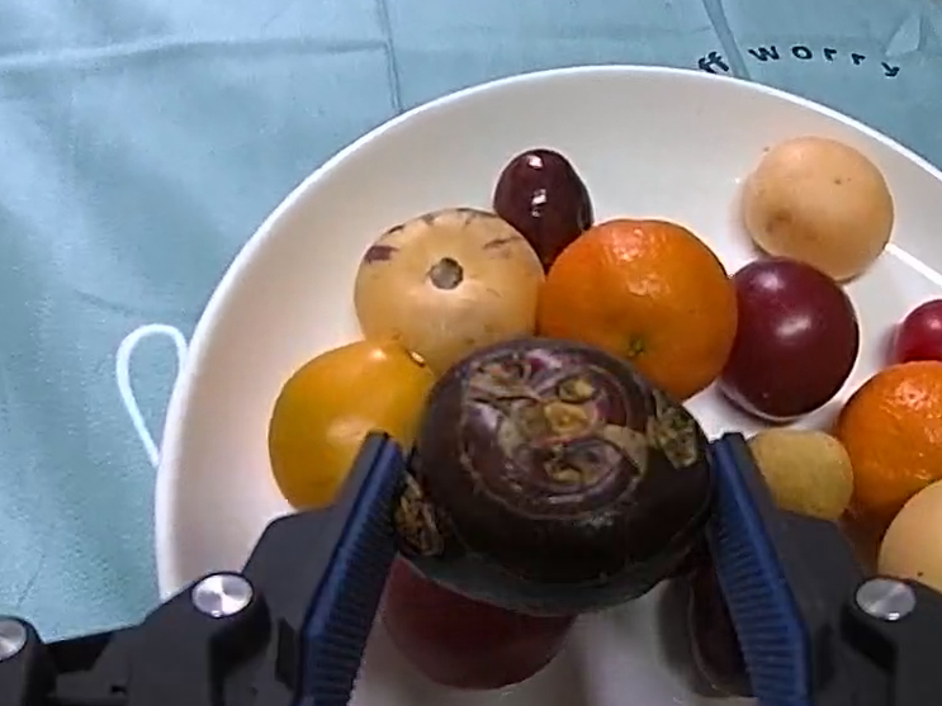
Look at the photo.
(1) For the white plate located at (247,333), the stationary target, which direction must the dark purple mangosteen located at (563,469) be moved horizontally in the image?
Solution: left
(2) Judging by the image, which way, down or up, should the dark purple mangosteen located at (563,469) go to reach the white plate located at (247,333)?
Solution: up
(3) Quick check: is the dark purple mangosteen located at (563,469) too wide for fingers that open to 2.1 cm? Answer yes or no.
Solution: yes
